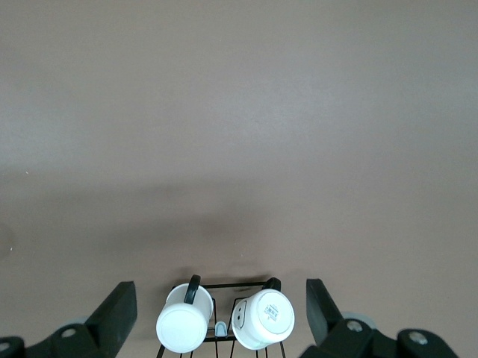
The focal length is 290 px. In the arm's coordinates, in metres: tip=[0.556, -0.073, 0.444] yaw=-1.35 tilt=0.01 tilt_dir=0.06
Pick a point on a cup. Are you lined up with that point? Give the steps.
Cup: at (184, 316)
Spot straight below the gripper: (233, 185)
Error right in the picture ~ -0.082 m
Error up in the picture ~ -0.204 m
Picture right, in the arm's axes = (cos(yaw), sin(yaw)) = (cos(-1.35), sin(-1.35)) = (0.219, -0.976)
Picture up, in the arm's axes = (-sin(yaw), cos(yaw)) = (0.976, 0.219)
Move = error right * picture right + error up * picture up = -0.082 * (0.219, -0.976) + (-0.204) * (0.976, 0.219) = (-0.217, 0.035) m
New position = tip + move = (0.556, -0.073) + (-0.217, 0.035) = (0.339, -0.038) m
Length of the move = sqrt((-0.217)**2 + 0.035**2) = 0.220 m
Lined up (within 0.02 m)? 0.220 >= 0.02, so no
